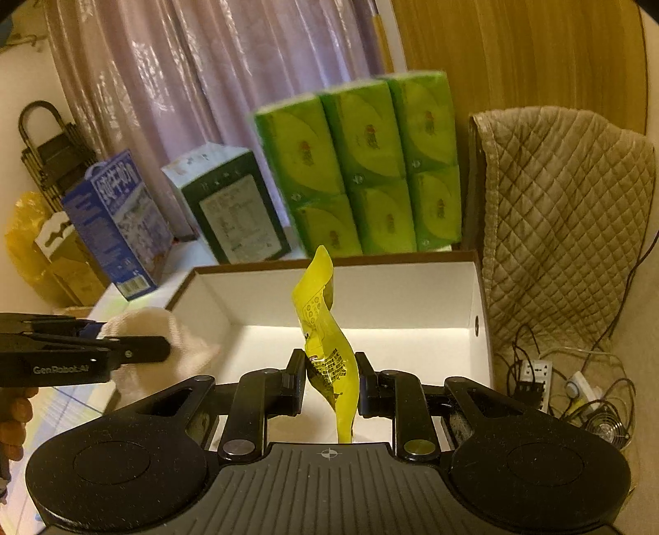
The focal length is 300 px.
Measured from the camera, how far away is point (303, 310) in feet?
0.42

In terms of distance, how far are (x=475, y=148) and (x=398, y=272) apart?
0.28 m

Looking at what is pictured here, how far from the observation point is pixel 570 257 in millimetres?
460

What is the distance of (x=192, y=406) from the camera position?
71mm

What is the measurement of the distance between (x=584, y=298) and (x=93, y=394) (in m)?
0.99

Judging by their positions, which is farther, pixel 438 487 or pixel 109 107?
pixel 109 107

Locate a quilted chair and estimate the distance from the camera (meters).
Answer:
[568, 205], 0.404 meters

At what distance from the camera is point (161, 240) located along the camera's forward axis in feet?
2.21

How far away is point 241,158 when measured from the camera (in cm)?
42.3

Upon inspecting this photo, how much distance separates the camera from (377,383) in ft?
0.32

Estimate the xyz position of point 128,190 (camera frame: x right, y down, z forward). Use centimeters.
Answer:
(-43.9, -20.7, 55.0)

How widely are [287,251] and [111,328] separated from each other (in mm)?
396

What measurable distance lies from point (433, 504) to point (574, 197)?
1.877 ft

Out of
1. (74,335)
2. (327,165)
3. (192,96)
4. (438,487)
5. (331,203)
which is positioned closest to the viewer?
(438,487)

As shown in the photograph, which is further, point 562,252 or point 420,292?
point 562,252

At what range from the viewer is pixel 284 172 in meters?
0.36

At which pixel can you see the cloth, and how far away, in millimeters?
[188, 351], 207 millimeters

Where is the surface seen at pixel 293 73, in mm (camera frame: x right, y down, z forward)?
(-151, -914, 1101)

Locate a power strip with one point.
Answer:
[538, 369]

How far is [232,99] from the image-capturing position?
1193mm

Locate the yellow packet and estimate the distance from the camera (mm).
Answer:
(325, 350), 116 mm
